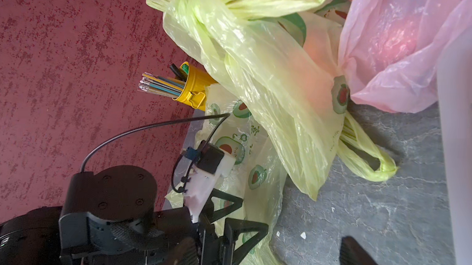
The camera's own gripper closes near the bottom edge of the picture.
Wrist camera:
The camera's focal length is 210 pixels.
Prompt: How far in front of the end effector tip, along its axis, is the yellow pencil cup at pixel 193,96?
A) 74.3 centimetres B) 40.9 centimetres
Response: B

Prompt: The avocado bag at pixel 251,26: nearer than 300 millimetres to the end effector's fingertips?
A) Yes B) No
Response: A

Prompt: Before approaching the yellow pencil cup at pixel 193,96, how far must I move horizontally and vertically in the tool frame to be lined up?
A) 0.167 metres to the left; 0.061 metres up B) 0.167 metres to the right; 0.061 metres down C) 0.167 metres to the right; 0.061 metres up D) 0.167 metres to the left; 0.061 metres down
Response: D

